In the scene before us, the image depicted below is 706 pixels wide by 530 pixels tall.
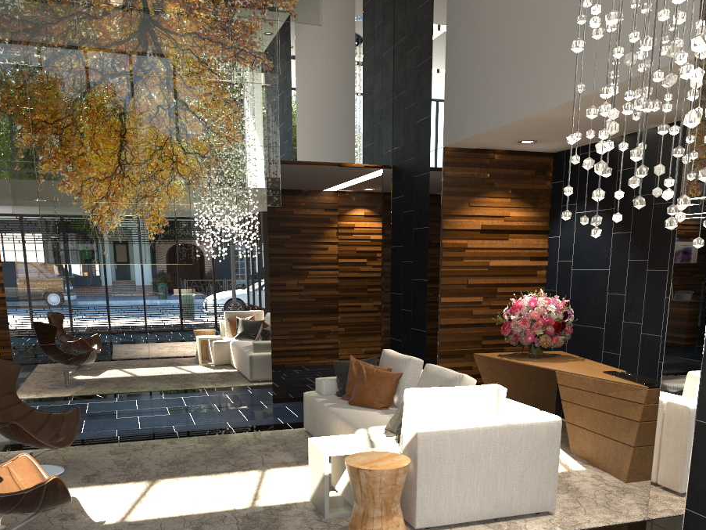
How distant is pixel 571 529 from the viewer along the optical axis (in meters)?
4.03

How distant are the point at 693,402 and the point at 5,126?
597 cm

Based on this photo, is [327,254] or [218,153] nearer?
[218,153]

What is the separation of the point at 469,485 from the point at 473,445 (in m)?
0.26

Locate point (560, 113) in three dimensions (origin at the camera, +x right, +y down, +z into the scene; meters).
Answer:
(1.62, -1.15, 5.70)

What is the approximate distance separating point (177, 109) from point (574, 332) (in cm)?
452

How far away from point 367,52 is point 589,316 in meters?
3.94

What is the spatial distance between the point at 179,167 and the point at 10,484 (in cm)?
375

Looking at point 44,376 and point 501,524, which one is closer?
point 501,524

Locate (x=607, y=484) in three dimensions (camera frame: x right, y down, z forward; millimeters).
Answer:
(1943, 1645, 4919)

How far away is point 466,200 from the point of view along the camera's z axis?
7324 mm

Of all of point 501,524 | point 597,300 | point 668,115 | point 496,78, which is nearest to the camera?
point 501,524

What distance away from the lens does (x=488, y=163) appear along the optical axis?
24.3 ft

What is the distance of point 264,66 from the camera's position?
711 centimetres

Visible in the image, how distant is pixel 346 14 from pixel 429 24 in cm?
117

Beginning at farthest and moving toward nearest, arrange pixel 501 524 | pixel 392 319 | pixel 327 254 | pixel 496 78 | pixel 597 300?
pixel 327 254
pixel 392 319
pixel 597 300
pixel 496 78
pixel 501 524

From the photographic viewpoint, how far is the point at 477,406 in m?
4.32

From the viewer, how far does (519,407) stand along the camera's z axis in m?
4.56

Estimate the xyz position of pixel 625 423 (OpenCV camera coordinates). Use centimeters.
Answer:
(213, 122, 514)

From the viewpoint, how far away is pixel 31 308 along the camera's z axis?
7.21 meters

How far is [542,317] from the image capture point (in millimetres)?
6622

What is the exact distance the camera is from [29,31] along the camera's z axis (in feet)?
21.2

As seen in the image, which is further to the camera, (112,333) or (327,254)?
(327,254)
